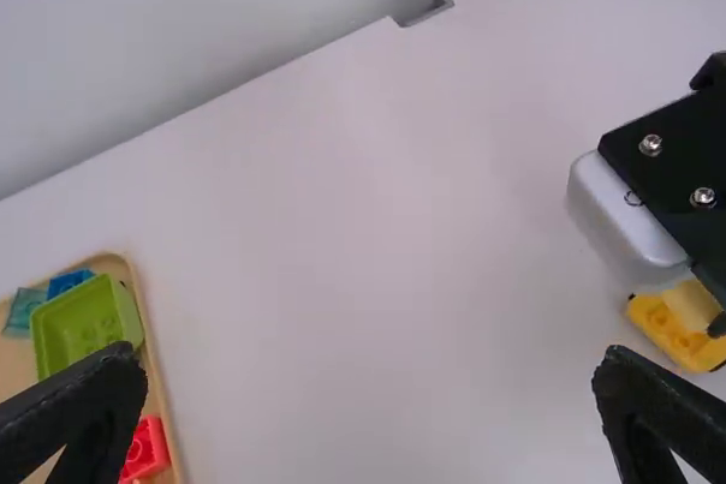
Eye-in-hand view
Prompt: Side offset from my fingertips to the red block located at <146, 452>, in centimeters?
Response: It comes to 14.1 centimeters left.

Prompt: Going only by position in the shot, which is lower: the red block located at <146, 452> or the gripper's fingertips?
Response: The red block located at <146, 452> is lower in the shot.

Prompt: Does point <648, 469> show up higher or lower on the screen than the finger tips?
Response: Point <648, 469> is lower in the photo.

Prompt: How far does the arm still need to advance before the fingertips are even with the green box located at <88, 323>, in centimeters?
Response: Roughly 20.4 centimeters.

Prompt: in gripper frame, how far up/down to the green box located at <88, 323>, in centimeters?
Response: Move the gripper 16.6 centimeters down.

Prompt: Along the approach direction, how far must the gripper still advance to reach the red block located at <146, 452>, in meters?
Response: I'd say 0.126 meters.

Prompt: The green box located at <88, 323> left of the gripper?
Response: yes

